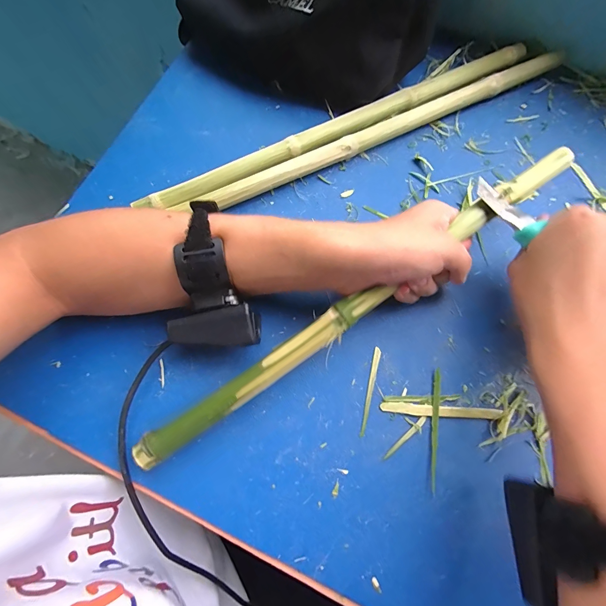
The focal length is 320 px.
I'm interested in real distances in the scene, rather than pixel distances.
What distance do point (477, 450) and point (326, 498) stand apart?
130 mm

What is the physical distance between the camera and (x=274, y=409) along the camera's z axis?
0.271 meters

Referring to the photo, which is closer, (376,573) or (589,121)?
(376,573)

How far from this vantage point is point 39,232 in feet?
0.778

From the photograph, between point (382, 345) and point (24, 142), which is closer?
point (382, 345)

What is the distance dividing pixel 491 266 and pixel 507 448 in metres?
0.164

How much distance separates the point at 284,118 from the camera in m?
0.372

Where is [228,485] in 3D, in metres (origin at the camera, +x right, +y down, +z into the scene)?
(-0.060, 0.145, 0.254)

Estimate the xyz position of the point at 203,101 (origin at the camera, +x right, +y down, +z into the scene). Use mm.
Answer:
(-115, -234, 368)

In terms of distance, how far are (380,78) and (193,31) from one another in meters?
0.236

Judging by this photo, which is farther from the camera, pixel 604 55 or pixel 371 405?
pixel 604 55

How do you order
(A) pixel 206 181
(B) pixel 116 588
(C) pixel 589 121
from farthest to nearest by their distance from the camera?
(C) pixel 589 121
(A) pixel 206 181
(B) pixel 116 588

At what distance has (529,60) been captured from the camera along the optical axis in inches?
14.36

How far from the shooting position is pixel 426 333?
0.950 feet

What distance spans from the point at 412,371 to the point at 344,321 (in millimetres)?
85

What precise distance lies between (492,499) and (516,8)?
1.646 feet

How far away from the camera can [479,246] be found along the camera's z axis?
1.036ft

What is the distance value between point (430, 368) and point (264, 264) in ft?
0.565

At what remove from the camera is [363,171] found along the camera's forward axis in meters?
0.344

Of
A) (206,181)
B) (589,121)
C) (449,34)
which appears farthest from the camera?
(449,34)

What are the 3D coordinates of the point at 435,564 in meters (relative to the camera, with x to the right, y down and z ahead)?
(0.100, 0.198, 0.241)

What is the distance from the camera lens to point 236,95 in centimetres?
37.6

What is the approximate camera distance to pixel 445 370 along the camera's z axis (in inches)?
11.05
